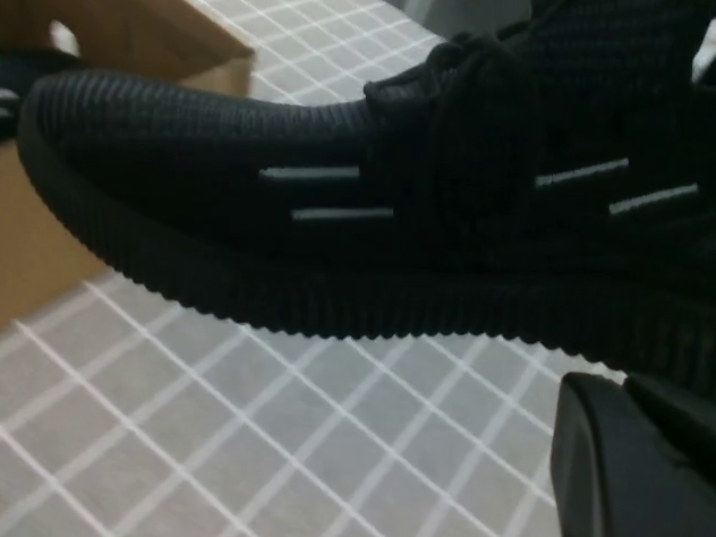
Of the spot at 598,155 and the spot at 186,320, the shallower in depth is the spot at 598,155.
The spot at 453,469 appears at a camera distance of 41.8 centimetres.
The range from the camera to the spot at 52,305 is 40.6 centimetres.
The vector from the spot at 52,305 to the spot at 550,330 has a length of 31.7 centimetres.
